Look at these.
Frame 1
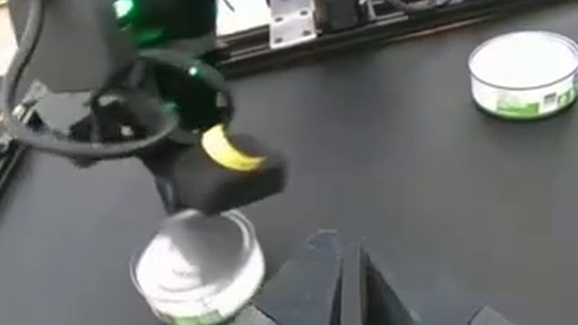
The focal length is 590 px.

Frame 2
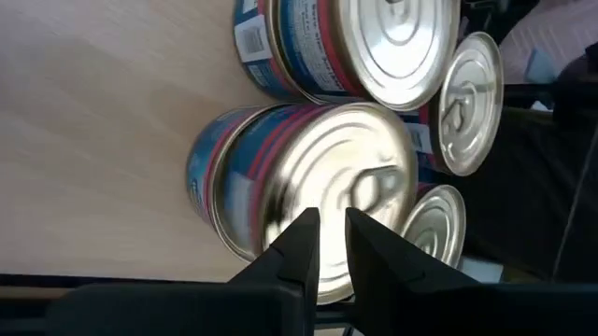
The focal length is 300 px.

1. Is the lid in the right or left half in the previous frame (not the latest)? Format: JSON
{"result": "right"}
